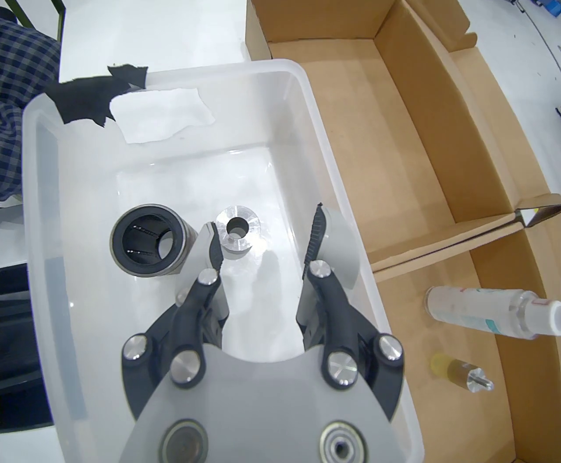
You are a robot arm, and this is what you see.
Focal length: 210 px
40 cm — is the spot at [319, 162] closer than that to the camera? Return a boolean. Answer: True
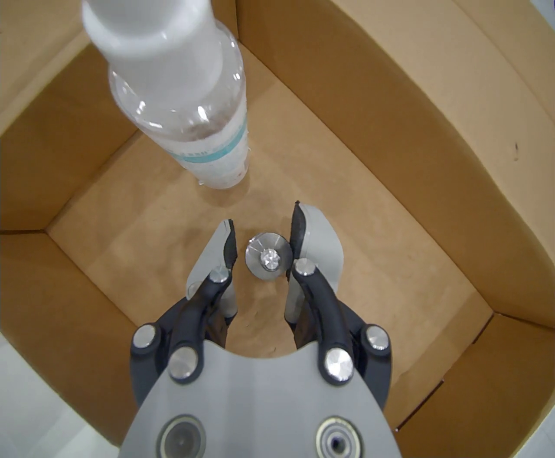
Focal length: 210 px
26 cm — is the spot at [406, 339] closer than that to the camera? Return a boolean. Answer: True
